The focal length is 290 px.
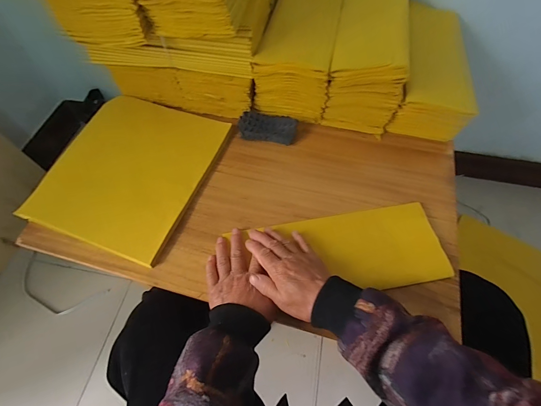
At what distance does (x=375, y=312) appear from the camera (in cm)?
29.7

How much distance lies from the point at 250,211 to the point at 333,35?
0.344m

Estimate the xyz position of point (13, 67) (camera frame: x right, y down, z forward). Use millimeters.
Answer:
(-832, -437, 926)

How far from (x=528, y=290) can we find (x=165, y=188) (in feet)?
2.958

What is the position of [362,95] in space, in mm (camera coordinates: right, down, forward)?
(158, -184, 493)

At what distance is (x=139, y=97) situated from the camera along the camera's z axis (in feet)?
1.963

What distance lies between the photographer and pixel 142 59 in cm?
51.8

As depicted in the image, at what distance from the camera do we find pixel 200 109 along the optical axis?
1.934 ft

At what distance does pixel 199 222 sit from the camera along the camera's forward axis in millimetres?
467

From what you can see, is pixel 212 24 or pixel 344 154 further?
pixel 344 154

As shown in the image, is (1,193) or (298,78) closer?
(298,78)

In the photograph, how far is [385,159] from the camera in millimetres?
520

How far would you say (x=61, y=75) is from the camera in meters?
1.058

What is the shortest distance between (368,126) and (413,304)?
0.321 m

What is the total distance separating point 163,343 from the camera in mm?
399

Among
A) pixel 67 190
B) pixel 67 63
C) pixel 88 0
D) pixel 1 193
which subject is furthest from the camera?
pixel 67 63

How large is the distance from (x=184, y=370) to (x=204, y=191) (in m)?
0.276

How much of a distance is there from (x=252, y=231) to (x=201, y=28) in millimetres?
314

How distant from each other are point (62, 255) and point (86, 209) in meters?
0.079

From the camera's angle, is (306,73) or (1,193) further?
(1,193)

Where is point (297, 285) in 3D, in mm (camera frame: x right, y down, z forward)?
(33, 99, 346)

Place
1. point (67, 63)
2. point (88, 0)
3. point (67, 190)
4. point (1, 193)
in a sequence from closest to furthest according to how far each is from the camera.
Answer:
point (88, 0) → point (67, 190) → point (1, 193) → point (67, 63)

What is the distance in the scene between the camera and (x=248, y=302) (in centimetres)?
36.1
